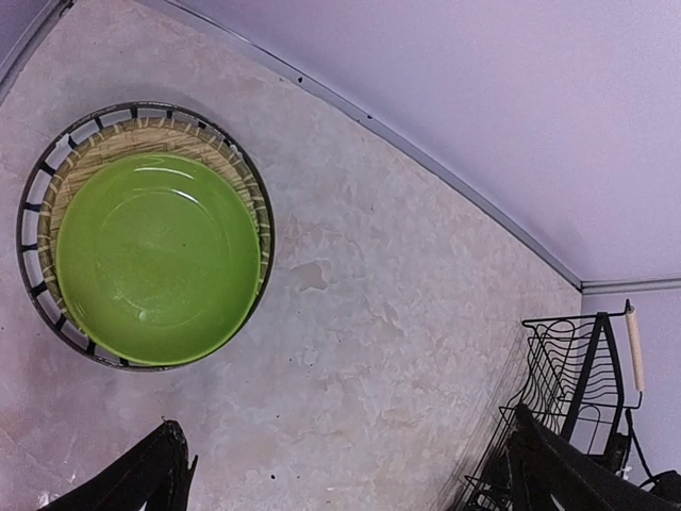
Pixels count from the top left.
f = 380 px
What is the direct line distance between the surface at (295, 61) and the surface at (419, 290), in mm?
About 311 millimeters
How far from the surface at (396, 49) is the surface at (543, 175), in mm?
About 296 millimeters
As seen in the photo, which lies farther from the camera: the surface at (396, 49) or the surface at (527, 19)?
The surface at (396, 49)
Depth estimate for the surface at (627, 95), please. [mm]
About 293 millimeters
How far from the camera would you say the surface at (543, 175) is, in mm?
About 490 millimeters
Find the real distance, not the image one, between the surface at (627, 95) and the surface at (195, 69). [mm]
About 444 millimeters
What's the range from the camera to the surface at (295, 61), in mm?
About 391 millimeters
